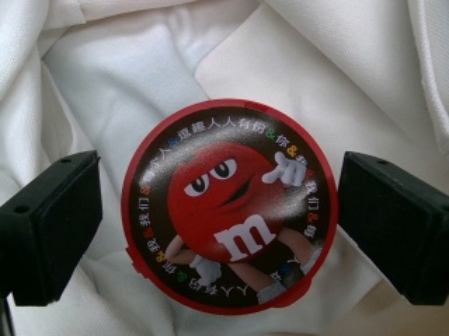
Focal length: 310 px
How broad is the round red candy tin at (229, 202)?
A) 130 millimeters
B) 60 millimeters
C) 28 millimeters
B
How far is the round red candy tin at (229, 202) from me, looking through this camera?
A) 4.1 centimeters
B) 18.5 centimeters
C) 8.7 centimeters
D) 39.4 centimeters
C
